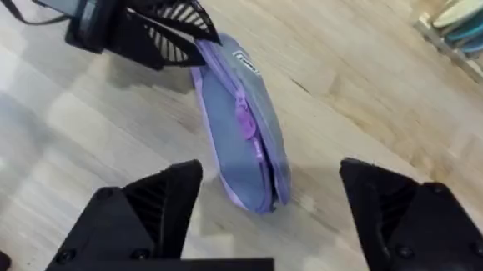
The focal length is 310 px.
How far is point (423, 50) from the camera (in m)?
0.436
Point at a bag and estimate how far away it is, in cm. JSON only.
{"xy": [240, 116], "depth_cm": 30.0}
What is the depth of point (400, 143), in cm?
42.1
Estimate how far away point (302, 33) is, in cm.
42.0
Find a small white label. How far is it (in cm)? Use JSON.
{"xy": [240, 55], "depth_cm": 35.0}
